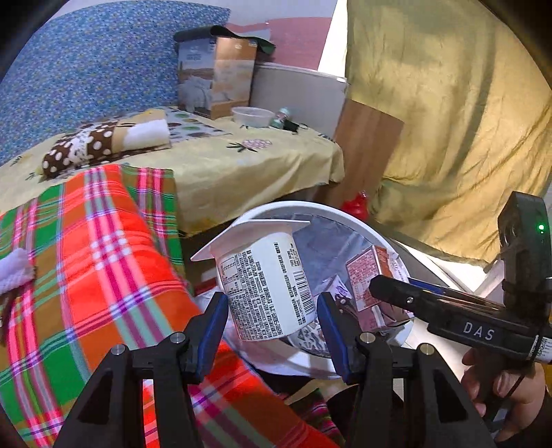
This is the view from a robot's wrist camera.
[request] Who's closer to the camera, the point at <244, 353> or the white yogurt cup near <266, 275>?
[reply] the white yogurt cup near <266, 275>
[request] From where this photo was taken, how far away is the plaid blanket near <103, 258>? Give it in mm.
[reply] 161 millimeters
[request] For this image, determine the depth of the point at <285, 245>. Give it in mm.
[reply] 119 millimeters
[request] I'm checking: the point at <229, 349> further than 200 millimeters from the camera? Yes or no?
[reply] no
